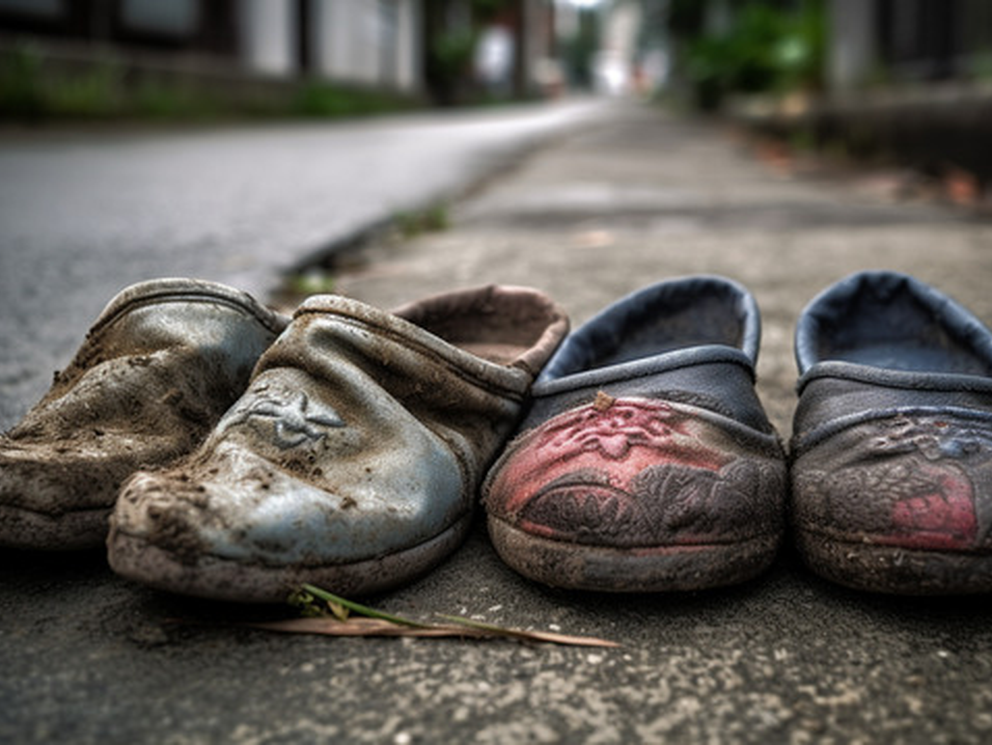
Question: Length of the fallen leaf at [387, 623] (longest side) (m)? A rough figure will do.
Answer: Looks like 0.11 m.

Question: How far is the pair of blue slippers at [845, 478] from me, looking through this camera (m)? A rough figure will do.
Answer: The depth is 0.45 m.

